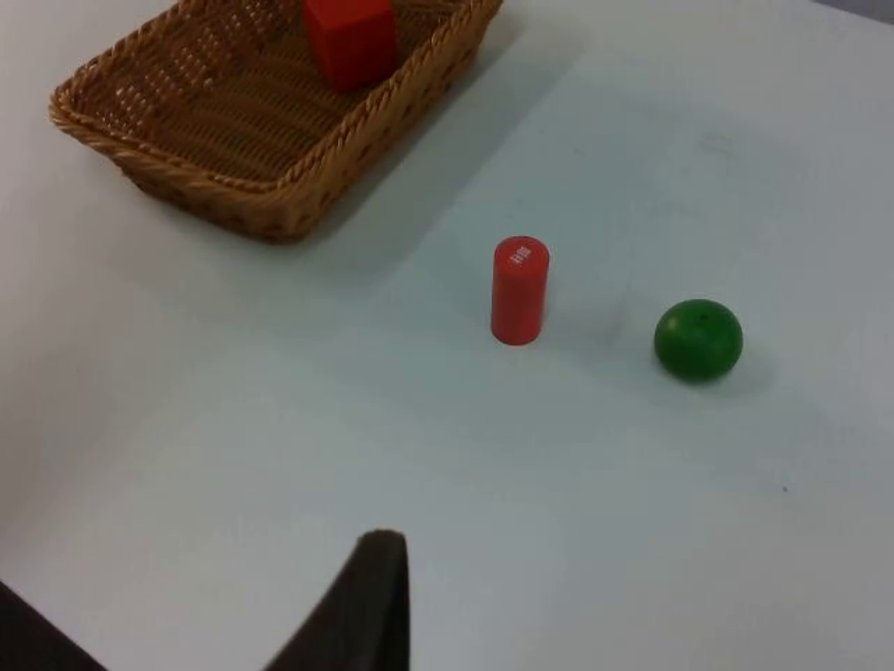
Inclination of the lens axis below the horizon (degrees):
52 deg
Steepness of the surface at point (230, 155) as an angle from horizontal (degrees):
2 deg
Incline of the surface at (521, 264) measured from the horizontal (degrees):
2 deg
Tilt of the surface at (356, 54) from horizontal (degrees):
87 deg
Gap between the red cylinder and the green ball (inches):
2 inches
